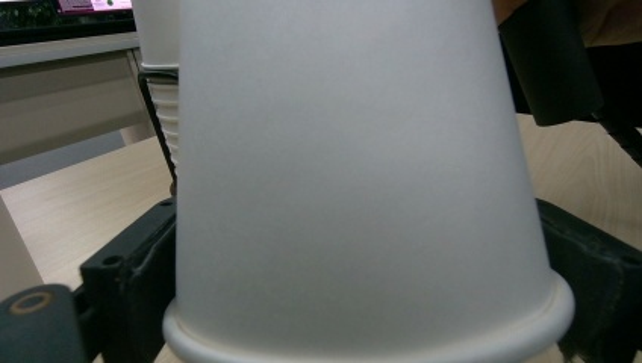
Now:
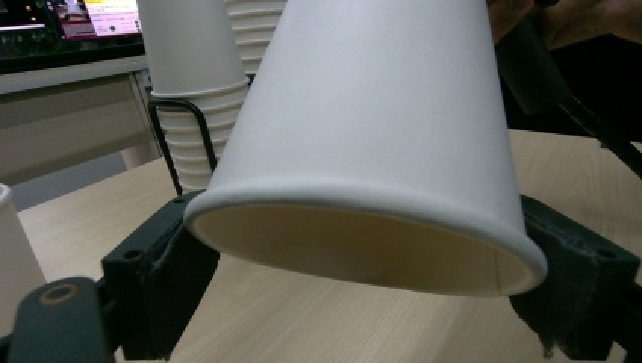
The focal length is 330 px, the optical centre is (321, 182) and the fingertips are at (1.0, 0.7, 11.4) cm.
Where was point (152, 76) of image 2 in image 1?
[141, 47]
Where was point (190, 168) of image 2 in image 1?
[181, 144]
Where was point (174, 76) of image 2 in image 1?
[166, 46]
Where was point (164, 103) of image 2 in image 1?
[153, 75]
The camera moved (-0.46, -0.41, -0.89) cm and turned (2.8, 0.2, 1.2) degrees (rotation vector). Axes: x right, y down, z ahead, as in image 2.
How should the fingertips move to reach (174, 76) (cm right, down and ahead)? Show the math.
Match in image 1: (166, 46)
Lens distortion: small, but there's too little parallax to triangulate reliably
Depth ≈ 26.2 cm
Right of the camera = (x - centre x) × depth / focal length = (174 - 321) × 26.2 / 330 = -11.7 cm
Down from the camera = (y - centre y) × depth / focal length = (76 - 182) × 26.2 / 330 = -8.4 cm
From the fingertips = (right, down, depth) - fingertips = (-11.7, -8.4, 26.2) - (1.0, 0.7, 11.4) = (-12.7, -9.1, 14.8) cm
Would closing now pinch that exact spot? no
